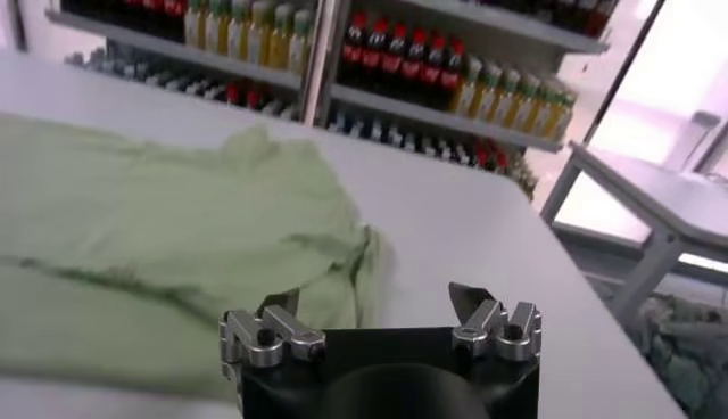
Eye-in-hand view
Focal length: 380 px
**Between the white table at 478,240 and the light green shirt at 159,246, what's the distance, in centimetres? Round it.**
Best guess: 37 cm.

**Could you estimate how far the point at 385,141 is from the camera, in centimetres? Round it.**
It's about 147 cm away.

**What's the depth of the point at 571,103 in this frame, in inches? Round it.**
Its depth is about 52 in.

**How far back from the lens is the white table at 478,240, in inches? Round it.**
I'd say 20 in.

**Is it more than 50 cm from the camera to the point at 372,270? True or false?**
false

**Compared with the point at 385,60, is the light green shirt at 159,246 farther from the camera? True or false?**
false

